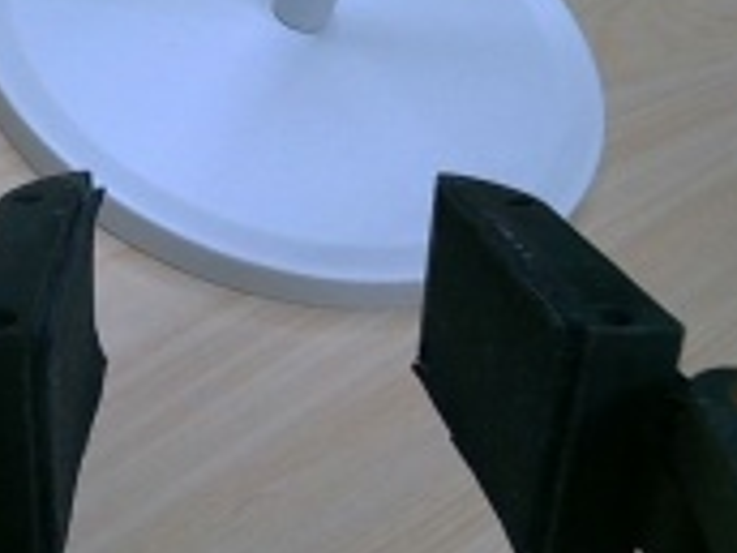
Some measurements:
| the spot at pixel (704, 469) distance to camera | 3.0 inches |
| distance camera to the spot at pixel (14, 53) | 9.7 inches |
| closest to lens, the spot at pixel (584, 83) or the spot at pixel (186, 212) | the spot at pixel (186, 212) |
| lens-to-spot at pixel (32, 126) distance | 9.2 inches |
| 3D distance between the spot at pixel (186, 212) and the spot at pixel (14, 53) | 2.7 inches |
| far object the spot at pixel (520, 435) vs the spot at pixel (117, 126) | the spot at pixel (117, 126) |
